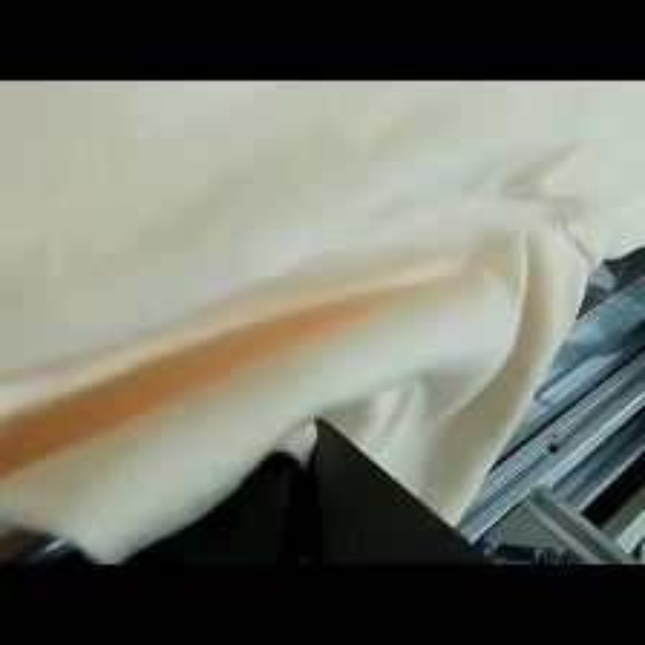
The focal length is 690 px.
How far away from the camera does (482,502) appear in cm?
33.4

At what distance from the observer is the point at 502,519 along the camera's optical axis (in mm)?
330

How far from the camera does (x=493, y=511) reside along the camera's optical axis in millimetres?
331

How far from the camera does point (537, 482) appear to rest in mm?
344

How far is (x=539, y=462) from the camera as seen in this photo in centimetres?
35.2

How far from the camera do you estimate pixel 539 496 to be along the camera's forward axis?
338 millimetres

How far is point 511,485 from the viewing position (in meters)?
0.340

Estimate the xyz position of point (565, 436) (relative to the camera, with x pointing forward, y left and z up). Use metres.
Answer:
(0.366, -0.140, -0.054)

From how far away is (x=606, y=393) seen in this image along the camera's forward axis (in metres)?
0.369

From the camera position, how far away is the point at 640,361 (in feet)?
1.223

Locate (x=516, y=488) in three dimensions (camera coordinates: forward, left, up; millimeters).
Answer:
(339, -106, -76)
